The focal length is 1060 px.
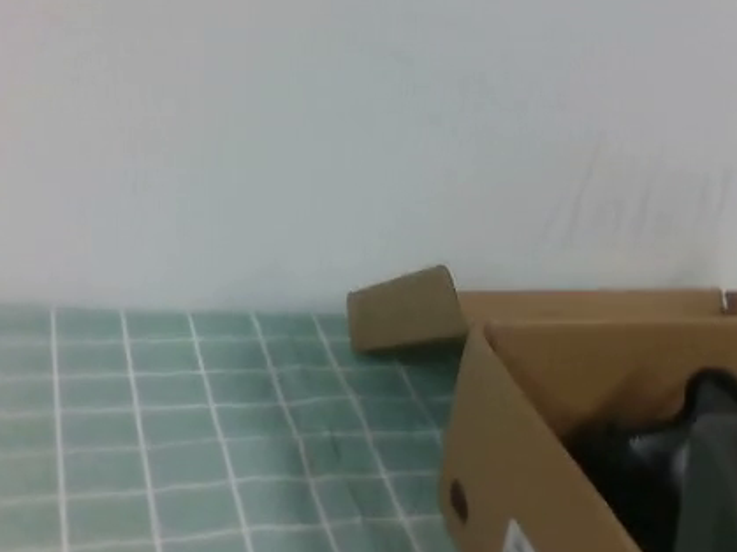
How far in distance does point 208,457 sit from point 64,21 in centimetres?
26.3

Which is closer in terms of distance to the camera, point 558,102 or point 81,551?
point 81,551

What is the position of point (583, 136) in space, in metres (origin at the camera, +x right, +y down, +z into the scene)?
(0.146, -0.095, 0.724)

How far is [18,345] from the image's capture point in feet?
2.234

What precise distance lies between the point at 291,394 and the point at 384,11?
245mm

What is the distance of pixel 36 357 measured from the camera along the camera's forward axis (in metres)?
0.673

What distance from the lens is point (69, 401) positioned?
0.638 metres

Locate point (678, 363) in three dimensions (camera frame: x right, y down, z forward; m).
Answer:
(0.173, 0.049, 0.598)

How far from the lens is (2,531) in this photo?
0.542 meters

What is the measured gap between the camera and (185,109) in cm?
65.3

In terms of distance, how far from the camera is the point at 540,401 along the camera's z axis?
579mm

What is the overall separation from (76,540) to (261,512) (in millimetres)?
96

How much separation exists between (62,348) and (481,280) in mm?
297

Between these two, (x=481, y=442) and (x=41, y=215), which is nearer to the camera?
(x=481, y=442)

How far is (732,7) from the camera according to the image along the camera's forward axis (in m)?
0.693

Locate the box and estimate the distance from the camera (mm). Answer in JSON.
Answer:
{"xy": [549, 537], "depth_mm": 471}

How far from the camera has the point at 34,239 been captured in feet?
2.238
